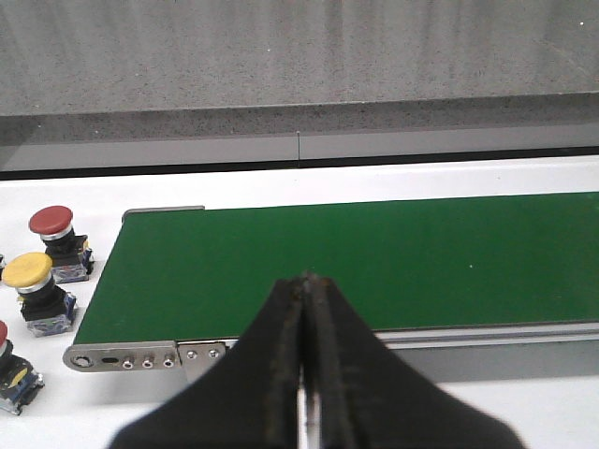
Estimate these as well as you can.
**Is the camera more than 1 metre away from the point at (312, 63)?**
no

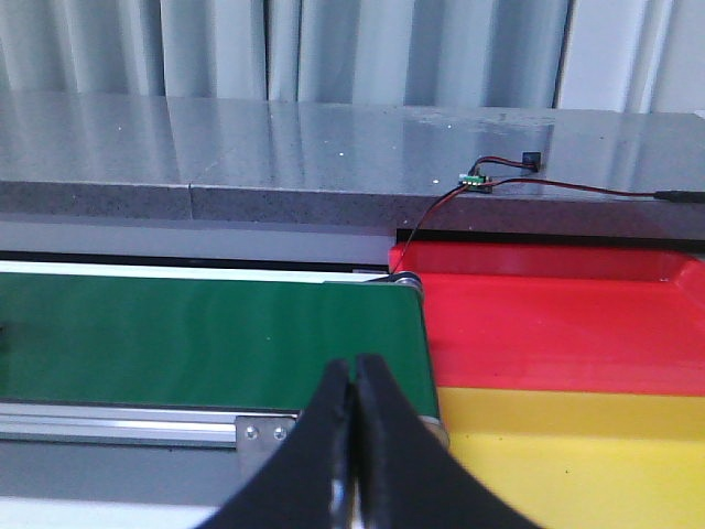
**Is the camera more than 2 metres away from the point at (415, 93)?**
no

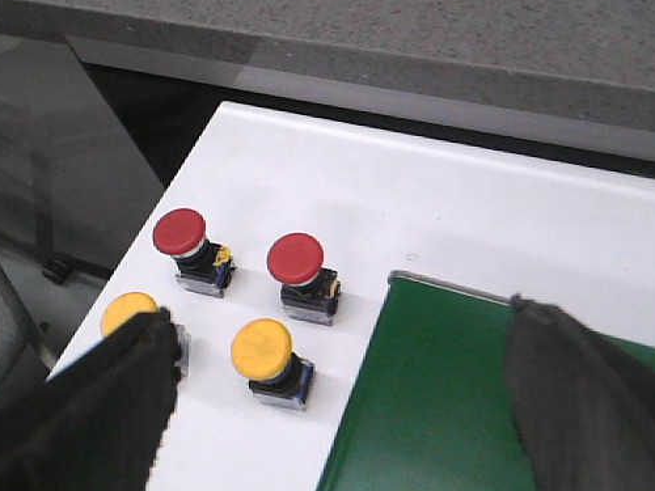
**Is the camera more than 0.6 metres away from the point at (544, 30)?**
no

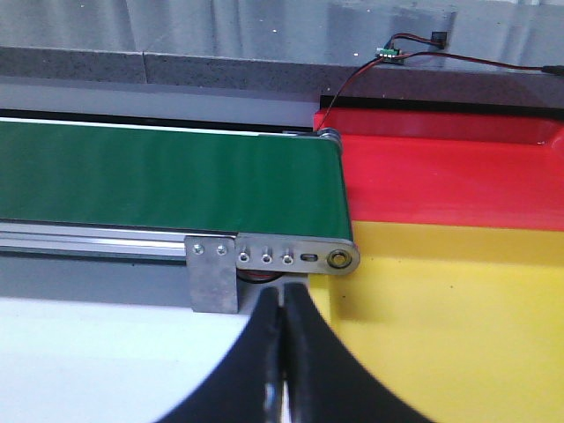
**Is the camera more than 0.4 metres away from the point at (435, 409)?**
no

